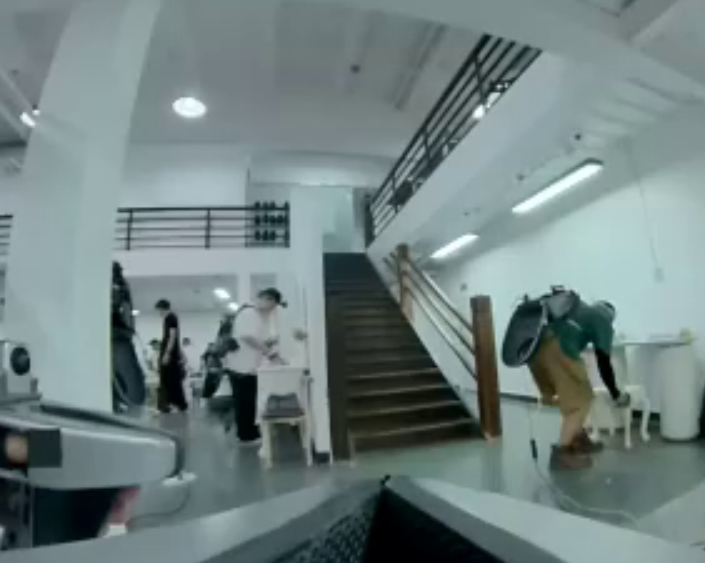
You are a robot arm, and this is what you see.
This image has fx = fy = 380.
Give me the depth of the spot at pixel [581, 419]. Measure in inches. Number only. 80.2
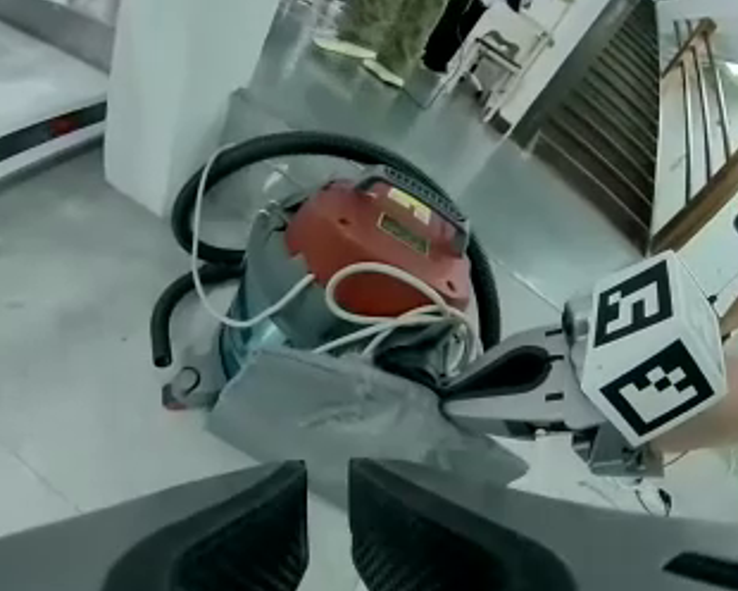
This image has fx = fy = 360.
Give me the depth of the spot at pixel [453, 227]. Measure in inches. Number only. 15.9
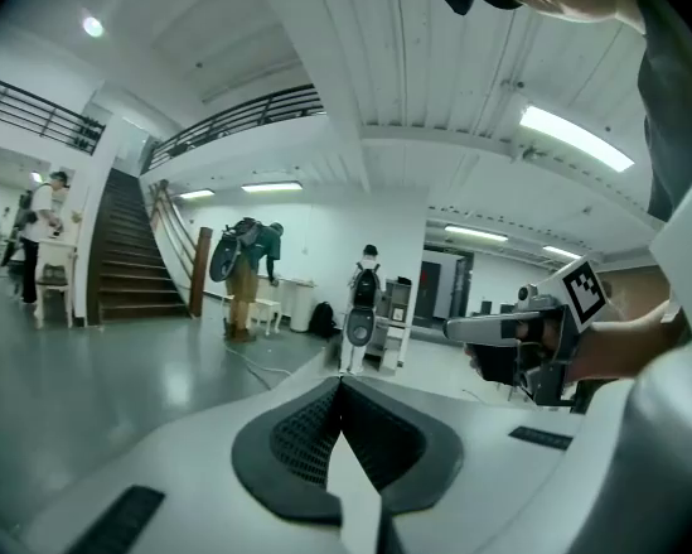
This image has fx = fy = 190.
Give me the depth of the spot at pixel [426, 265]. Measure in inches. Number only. 190.1
